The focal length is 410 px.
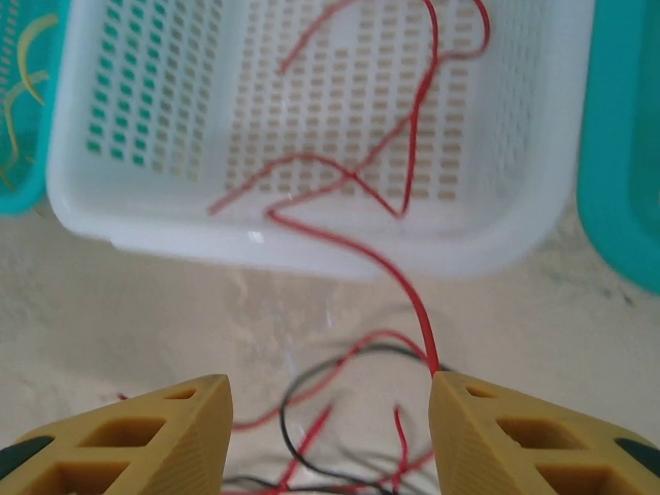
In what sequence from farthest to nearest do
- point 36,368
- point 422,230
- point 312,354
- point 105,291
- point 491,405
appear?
point 36,368 > point 105,291 > point 312,354 > point 422,230 > point 491,405

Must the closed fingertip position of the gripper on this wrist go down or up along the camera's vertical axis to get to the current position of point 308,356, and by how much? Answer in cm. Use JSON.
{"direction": "down", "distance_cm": 4.1}

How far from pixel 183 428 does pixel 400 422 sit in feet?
0.672

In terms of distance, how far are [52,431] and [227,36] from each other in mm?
313

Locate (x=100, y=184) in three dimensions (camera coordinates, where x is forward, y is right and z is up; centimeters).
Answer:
(24.3, -13.7, 3.7)

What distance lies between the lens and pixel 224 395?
8.9 cm

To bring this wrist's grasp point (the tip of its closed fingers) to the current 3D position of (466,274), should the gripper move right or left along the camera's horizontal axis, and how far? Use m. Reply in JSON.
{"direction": "right", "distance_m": 0.048}

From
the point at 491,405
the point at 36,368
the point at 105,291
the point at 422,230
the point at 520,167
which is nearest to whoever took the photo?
the point at 491,405

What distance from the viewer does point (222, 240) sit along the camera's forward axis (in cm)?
18.0

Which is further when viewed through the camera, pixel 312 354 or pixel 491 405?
pixel 312 354

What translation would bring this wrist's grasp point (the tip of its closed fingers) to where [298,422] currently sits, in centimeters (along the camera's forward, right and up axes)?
(17.7, -2.0, -8.5)

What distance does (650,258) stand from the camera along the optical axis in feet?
0.389

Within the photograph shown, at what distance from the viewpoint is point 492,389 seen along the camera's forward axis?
0.081m

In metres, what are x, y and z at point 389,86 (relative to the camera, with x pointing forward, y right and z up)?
(0.262, 0.040, 0.103)

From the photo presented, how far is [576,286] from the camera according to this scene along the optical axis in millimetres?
216

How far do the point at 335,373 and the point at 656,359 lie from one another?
0.172 m

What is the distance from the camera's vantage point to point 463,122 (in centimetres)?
24.1

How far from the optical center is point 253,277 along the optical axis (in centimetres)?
29.6

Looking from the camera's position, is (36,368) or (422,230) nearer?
(422,230)

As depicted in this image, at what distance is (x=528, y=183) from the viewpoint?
0.137m

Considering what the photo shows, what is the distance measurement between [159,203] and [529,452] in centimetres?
25.7

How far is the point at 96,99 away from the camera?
0.808ft

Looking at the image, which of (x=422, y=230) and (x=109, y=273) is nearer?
(x=422, y=230)

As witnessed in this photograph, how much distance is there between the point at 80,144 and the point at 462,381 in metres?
0.248

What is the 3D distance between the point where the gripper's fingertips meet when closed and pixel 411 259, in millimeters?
68

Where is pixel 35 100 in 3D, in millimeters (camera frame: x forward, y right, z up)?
(415, -301, 149)

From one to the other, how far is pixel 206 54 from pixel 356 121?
0.129 metres
